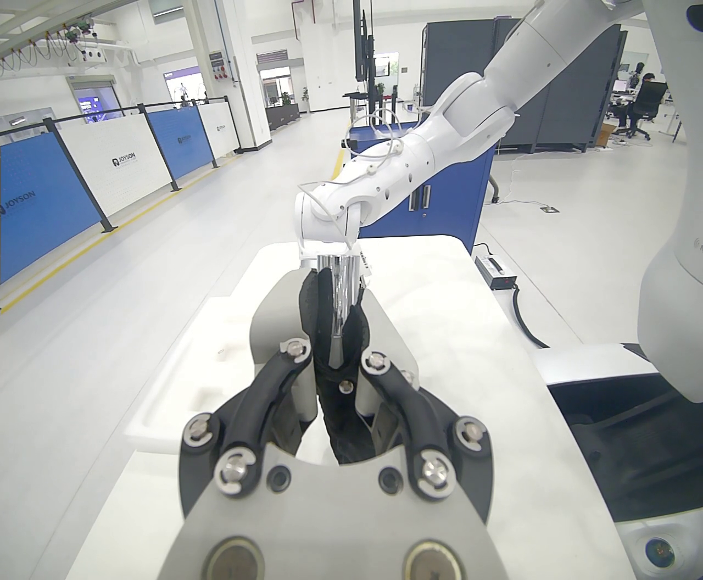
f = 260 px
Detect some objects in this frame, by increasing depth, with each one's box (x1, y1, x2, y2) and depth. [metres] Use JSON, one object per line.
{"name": "blue metal cabinet", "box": [351, 127, 494, 252], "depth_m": 1.259}
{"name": "white barrier panel", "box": [60, 114, 171, 216], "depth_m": 3.065}
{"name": "dark gray cabinet", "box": [420, 18, 627, 152], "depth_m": 3.457}
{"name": "cardboard box", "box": [595, 123, 618, 147], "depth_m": 3.659}
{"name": "blue barrier panel", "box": [149, 107, 213, 179], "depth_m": 3.991}
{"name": "white barrier panel", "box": [198, 102, 239, 159], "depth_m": 4.815}
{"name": "dark gray cabinet", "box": [265, 103, 300, 130], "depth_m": 6.273}

